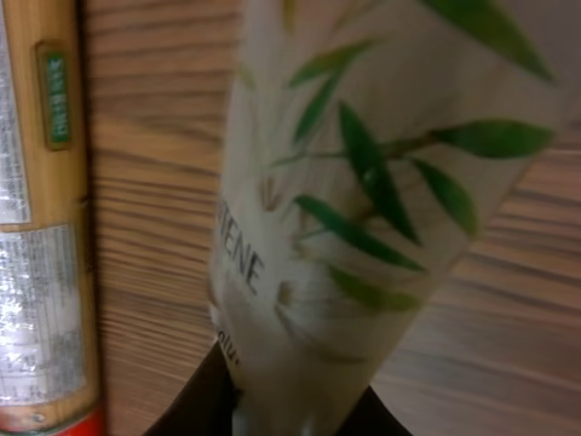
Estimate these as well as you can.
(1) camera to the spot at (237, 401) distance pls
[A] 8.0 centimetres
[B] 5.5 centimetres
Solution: A
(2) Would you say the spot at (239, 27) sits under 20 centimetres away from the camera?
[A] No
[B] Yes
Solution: B
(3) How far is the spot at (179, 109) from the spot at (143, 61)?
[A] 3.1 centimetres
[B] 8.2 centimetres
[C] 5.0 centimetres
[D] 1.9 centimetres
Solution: D
